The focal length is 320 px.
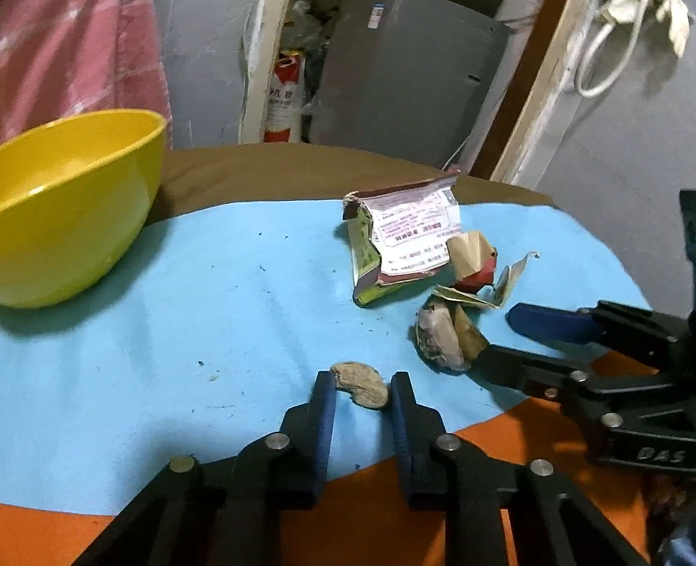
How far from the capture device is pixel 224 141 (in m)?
0.537

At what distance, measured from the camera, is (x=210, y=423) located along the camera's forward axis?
0.300ft

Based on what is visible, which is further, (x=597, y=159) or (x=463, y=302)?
(x=597, y=159)

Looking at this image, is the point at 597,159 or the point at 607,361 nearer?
the point at 607,361

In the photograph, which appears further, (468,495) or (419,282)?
(419,282)

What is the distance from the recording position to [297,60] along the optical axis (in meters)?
1.162

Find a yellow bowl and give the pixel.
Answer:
[51, 202]

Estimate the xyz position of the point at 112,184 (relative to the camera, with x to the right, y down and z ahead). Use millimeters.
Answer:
(-87, -37, 87)

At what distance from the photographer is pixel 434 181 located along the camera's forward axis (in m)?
0.160

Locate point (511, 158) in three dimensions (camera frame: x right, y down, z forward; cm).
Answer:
(47.4, -37.3, 77.7)

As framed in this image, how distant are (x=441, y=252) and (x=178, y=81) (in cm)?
55.6

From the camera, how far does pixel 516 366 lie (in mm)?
117

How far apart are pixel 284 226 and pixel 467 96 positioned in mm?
1135

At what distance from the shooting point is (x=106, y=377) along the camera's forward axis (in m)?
0.089

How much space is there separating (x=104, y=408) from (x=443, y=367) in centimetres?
14.2

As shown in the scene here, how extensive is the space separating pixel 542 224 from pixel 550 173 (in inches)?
29.88

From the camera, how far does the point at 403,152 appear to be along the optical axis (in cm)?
109.5

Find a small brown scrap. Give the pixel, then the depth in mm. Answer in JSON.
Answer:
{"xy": [361, 384], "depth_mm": 115}

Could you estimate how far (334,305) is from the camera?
0.144 metres
